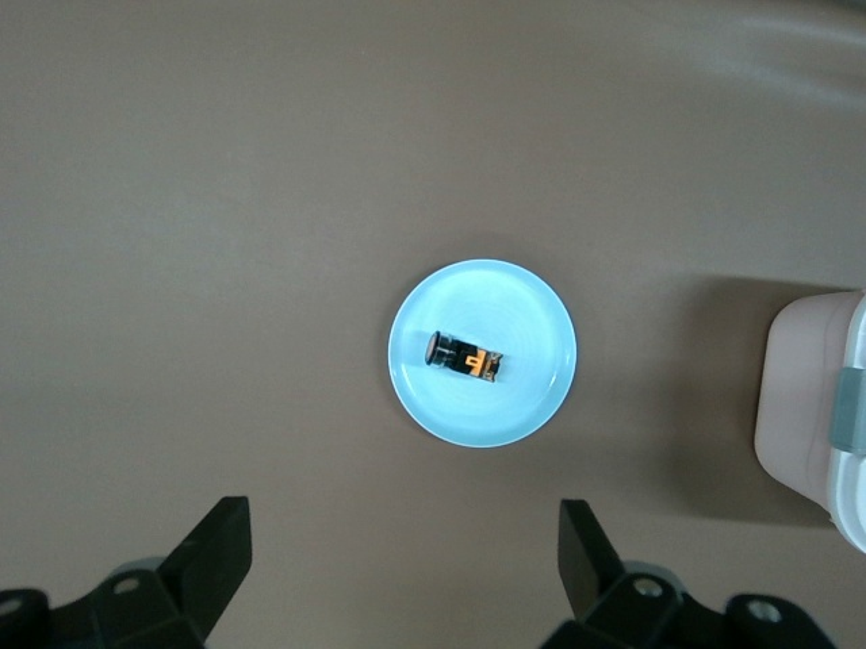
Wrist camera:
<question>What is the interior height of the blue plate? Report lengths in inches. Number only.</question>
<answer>0.6</answer>
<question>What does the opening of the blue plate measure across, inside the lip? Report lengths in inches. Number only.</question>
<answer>6.9</answer>
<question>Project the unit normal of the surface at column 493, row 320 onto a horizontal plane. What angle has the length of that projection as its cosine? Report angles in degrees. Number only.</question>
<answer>88</answer>
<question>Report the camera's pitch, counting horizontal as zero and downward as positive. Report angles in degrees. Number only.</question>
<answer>87</answer>
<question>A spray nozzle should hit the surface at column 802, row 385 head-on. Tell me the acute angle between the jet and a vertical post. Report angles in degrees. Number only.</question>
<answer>84</answer>
